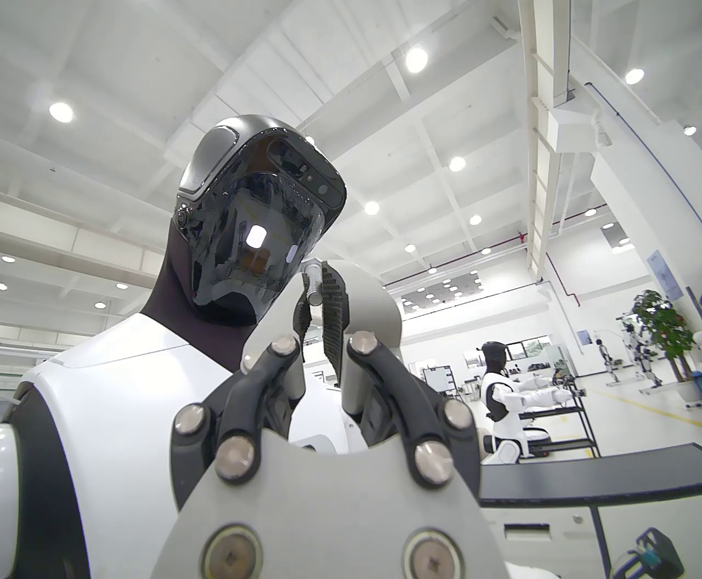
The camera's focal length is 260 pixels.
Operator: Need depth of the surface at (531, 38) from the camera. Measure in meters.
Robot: 2.715 m.
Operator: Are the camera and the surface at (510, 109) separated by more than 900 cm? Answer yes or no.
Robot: No.
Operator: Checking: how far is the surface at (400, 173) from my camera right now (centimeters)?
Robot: 446.3 cm.
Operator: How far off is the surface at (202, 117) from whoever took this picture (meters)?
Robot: 3.060 m.
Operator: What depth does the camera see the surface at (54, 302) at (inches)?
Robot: 177.8 in.
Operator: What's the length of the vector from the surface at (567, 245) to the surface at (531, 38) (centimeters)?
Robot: 499.3 cm.
